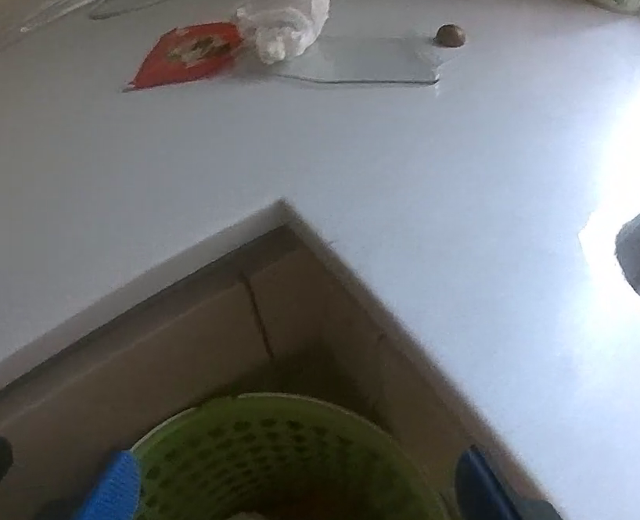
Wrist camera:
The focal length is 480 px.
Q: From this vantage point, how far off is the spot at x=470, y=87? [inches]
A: About 12.4 inches
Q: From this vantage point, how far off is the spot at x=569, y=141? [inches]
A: About 10.7 inches
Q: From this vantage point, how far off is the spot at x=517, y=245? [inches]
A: About 8.6 inches
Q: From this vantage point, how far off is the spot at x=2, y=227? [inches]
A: About 10.5 inches
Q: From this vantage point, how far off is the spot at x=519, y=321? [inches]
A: About 7.6 inches
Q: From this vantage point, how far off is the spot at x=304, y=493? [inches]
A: About 18.4 inches
